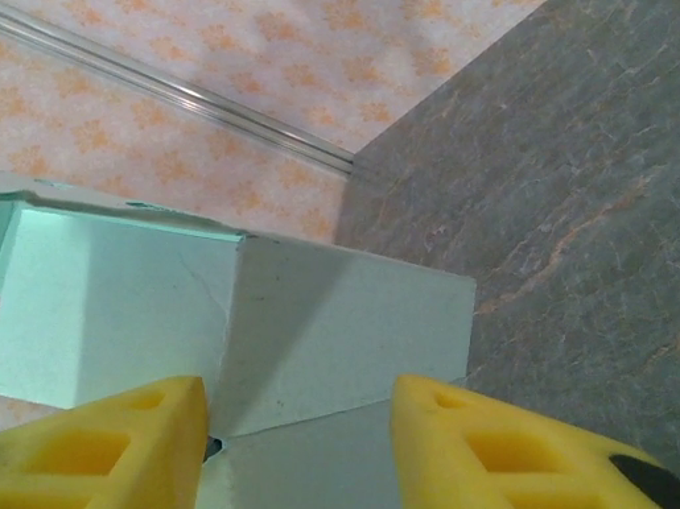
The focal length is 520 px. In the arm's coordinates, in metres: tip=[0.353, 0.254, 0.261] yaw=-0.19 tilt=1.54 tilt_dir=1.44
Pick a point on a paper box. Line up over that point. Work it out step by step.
Paper box: pixel (123, 293)
Spot straight below the gripper: right of the picture
Error right in the picture ~ -0.004 m
Error up in the picture ~ 0.015 m
Picture right, in the arm's axes = (cos(yaw), sin(yaw)) = (cos(-0.19), sin(-0.19)) = (0.982, -0.189)
Picture up, in the arm's axes = (-sin(yaw), cos(yaw)) = (0.189, 0.982)
Move = error right * picture right + error up * picture up = -0.004 * (0.982, -0.189) + 0.015 * (0.189, 0.982) = (-0.001, 0.015) m
Goal = tip + move = (0.353, 0.254) + (-0.001, 0.015) = (0.352, 0.269) m
Distance to move = sqrt((-0.001)**2 + 0.015**2) = 0.015 m
Lined up before moving (within 0.02 m)? 0.015 < 0.02, so yes
